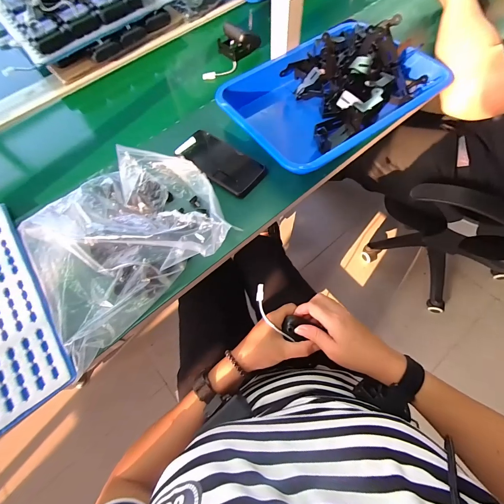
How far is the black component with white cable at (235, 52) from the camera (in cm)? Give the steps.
Edges: (231, 24), (207, 80)
True size ≈ 13.7 cm
Apparent size = √((231 − 207)² + (80 − 24)²) = 61 px
Focal length ≈ 280 px
Depth = focal length × true size ÷ apparent size = 280 × 13.7 ÷ 61 = 62.9 cm
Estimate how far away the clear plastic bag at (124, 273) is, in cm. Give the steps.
Edges: (53, 322), (208, 178)
True size ≈ 31.2 cm
Apparent size = √((208 − 53)² + (322 − 178)²) = 212 px
Depth = focal length × true size ÷ apparent size = 280 × 31.2 ÷ 212 = 41.2 cm
